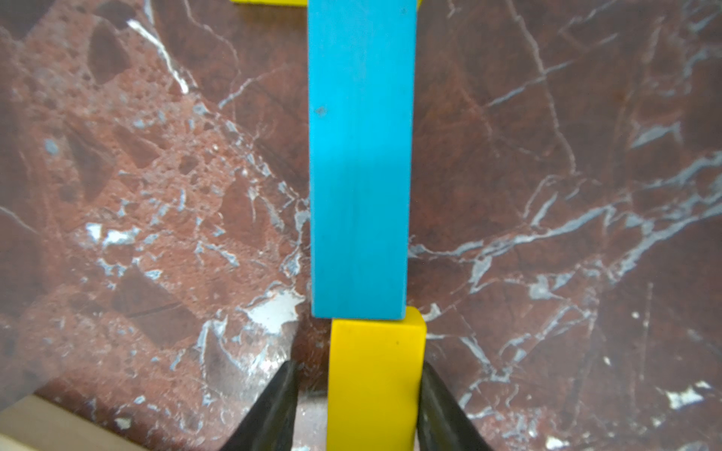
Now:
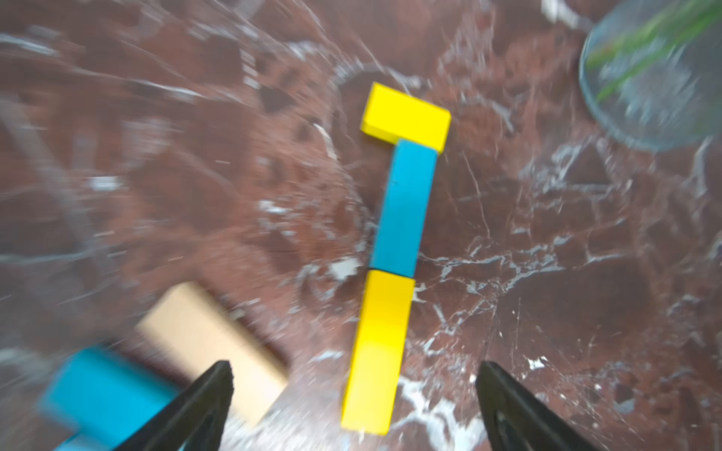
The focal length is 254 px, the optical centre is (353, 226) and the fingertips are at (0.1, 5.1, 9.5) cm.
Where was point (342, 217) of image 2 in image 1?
[243, 217]
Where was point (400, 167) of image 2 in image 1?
[323, 66]
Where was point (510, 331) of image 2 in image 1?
[628, 351]
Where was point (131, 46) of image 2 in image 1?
out of view
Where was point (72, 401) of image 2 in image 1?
out of view
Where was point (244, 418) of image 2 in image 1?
out of view
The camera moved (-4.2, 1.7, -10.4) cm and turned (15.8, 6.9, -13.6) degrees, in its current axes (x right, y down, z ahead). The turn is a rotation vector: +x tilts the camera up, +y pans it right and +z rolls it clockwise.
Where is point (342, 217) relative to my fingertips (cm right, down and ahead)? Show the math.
Same point in image 1: (243, 217)
Lens distortion: small
With the camera's turn undone = (243, 217) rotated by (-15.8, -6.9, 13.6) degrees = (200, 257)
Parallax in x = 200 - 342 = -142 px
Pixels from centre = 200 - 353 = -153 px
Depth = (focal length * move right - pixels from centre * move ahead) / parallax = (254 * (-4.2) - (-153) * (-10.4)) / (-142) = (-1066.8 - 1591.2) / (-142) = -2658 / (-142) = 18.7 cm
Right of the camera = (x - centre x) * depth / focal length = (342 - 353) * 18.7 / 254 = -0.8 cm
Down from the camera = (y - centre y) * depth / focal length = (217 - 226) * 18.7 / 254 = -0.7 cm
Offset = (right, down, depth) - fingertips = (-0.8, -0.7, 18.7) - (0.1, 5.1, 9.5) = (-0.9, -5.8, 9.2) cm
Between the fingers? no
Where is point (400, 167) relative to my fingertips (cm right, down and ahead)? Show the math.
Same point in image 1: (323, 66)
Lens distortion: small
With the camera's turn undone = (323, 66) rotated by (-15.8, -6.9, 13.6) degrees = (324, 144)
Parallax in x = 324 - 400 = -76 px
Pixels from centre = 324 - 353 = -29 px
Depth = (focal length * move right - pixels from centre * move ahead) / parallax = (254 * (-4.2) - (-29) * (-10.4)) / (-76) = (-1066.8 - 301.6) / (-76) = -1368.4 / (-76) = 18.0 cm
Right of the camera ~ 3.3 cm
Down from the camera ~ -3.9 cm
Offset = (right, down, depth) - fingertips = (3.3, -3.9, 18.0) - (0.1, 5.1, 9.5) = (3.2, -9.0, 8.5) cm
Between the fingers? no
